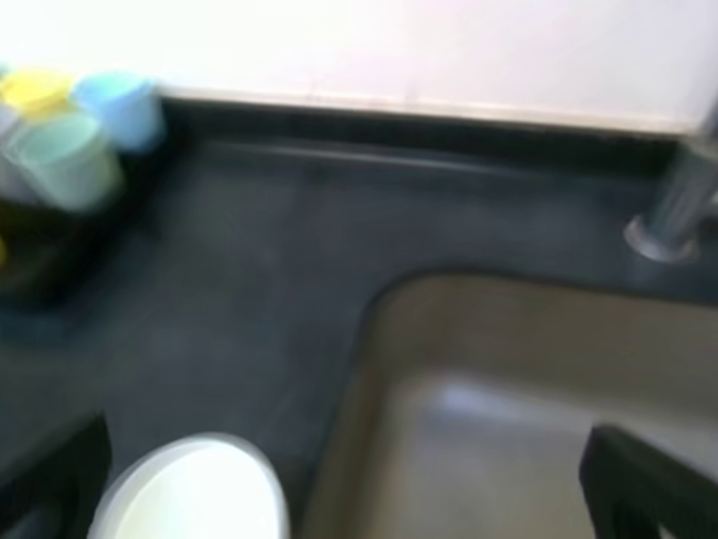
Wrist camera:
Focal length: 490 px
sensor-to-point at (356, 134) distance ... 48.3 centimeters.
sensor-to-point at (332, 375) distance ... 33.3 centimeters.
sensor-to-point at (530, 494) distance ... 28.4 centimeters.
sensor-to-point at (289, 211) distance ... 44.7 centimeters.
sensor-to-point at (87, 217) distance ... 40.0 centimeters.
